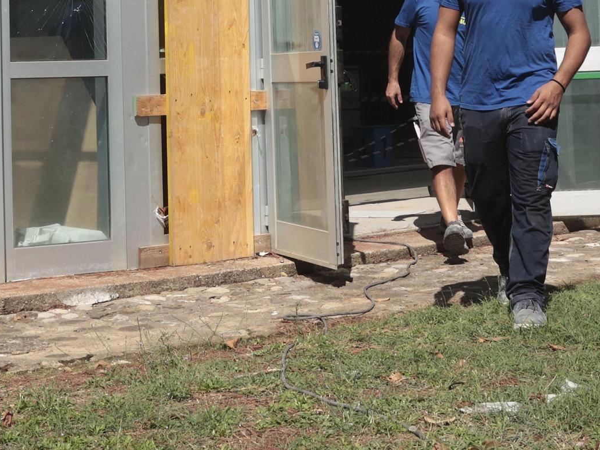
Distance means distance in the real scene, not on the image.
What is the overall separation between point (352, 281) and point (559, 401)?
2962 mm

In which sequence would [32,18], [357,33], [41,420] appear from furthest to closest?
1. [357,33]
2. [32,18]
3. [41,420]

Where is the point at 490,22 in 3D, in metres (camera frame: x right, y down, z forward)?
(0.91, -0.96, 4.69)

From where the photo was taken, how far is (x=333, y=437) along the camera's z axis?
331 cm

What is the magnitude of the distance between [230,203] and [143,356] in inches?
91.2

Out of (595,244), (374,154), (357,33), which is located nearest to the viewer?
(595,244)

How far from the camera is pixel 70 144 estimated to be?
6.19 metres

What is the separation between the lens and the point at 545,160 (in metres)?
4.58

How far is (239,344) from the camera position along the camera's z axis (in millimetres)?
4762

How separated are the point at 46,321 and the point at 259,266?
1573mm

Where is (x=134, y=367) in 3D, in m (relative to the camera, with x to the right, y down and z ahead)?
(-0.73, 0.63, 4.33)

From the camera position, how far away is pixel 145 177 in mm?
6380

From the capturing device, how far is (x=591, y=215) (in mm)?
7884

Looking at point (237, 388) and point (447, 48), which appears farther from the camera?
point (447, 48)

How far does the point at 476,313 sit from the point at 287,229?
200cm

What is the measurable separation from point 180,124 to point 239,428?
3.26 m

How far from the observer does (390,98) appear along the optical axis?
733 cm

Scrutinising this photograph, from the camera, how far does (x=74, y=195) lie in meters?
6.23

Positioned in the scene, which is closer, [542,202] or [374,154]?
[542,202]

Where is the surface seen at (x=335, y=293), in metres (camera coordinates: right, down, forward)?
(0.22, 0.42, 6.03)

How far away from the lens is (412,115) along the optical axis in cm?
1845

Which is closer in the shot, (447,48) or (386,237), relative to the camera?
(447,48)

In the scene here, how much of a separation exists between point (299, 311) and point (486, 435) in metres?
2.39
